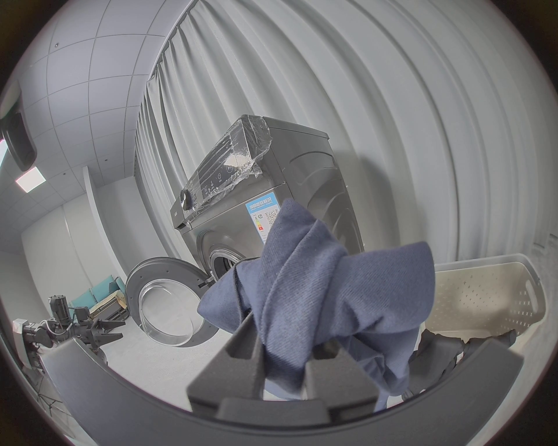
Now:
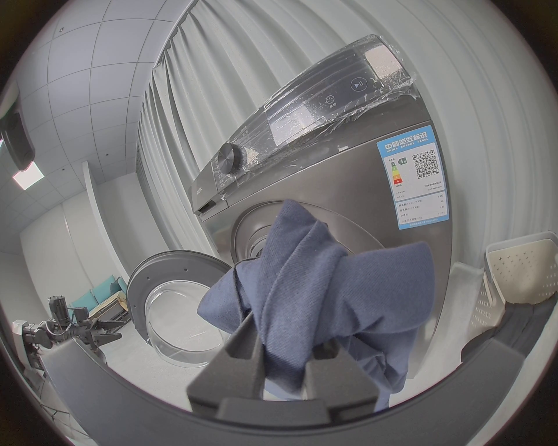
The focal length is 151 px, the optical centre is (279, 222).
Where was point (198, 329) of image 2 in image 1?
[178, 317]
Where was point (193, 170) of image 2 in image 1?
[183, 180]
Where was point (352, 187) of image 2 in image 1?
[241, 229]
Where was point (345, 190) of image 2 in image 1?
[239, 230]
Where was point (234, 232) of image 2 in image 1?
[199, 245]
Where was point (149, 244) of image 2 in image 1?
[146, 245]
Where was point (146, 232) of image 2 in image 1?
[143, 233]
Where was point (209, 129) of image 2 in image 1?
[194, 145]
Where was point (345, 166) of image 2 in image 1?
[235, 216]
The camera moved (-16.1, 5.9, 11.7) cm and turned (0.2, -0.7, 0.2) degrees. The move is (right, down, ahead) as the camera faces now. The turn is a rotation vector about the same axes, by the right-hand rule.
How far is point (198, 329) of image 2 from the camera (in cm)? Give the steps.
Match in image 1: (178, 317)
Lens distortion: too large to triangulate
Depth ≈ 39.6 cm
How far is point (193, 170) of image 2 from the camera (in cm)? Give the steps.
Match in image 1: (183, 180)
Lens distortion: too large to triangulate
Depth ≈ 119.4 cm
